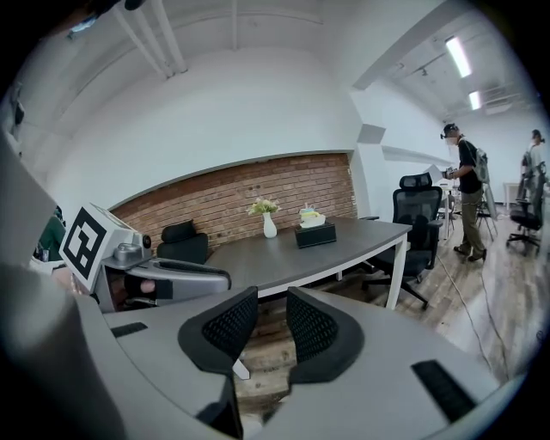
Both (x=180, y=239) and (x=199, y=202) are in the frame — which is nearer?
(x=180, y=239)

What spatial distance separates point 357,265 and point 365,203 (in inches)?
30.91

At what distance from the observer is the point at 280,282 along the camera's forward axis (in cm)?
42.6

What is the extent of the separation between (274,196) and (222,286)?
113.0 centimetres

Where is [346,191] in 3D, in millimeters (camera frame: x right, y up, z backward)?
(837, 372, -1325)

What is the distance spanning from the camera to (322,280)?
1.368m

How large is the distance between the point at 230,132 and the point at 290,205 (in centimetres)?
84.9

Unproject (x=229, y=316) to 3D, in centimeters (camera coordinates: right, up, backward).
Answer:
(-2.6, -5.6, -6.6)

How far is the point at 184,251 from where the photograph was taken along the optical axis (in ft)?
2.986

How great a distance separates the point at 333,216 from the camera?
132.4 centimetres

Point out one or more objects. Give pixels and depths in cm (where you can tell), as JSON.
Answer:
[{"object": "black office chair", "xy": [418, 216]}, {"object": "tissue box", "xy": [314, 235], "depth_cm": 64.4}]

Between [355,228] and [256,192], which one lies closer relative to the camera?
[355,228]

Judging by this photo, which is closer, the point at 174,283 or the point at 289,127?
the point at 174,283

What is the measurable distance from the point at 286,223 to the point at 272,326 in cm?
95.6

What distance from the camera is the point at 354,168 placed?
1239 mm

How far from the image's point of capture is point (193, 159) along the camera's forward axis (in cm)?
89.7

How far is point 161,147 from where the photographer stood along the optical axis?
2.667 ft

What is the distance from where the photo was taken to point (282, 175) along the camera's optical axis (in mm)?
1190
